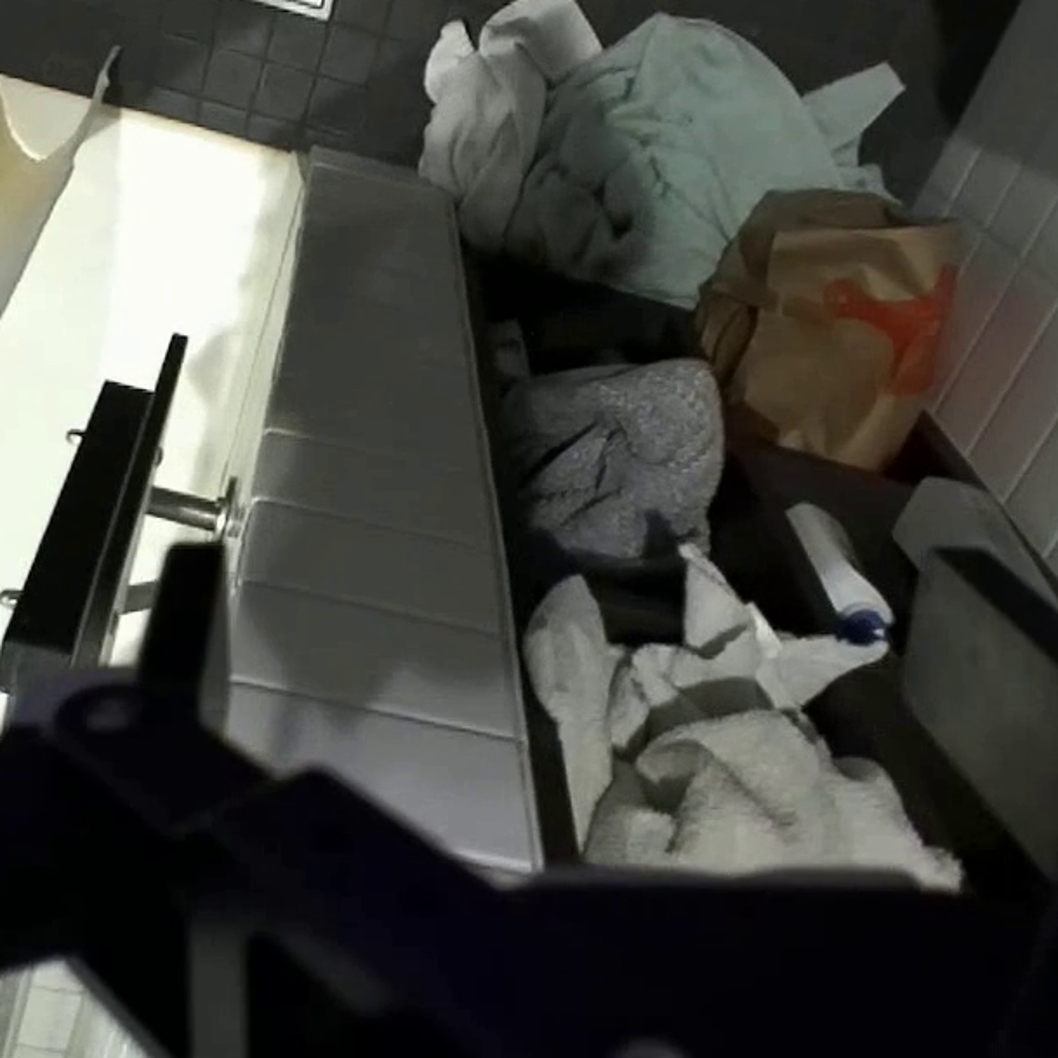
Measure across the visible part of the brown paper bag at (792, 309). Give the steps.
Real size ≈ 21.1 cm
Endpoints: (709, 282), (939, 359)
Apparent size = √((939 - 709)² + (359 - 282)²) = 243 px
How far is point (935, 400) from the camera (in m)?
1.075
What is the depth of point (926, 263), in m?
0.958
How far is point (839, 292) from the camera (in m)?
0.987
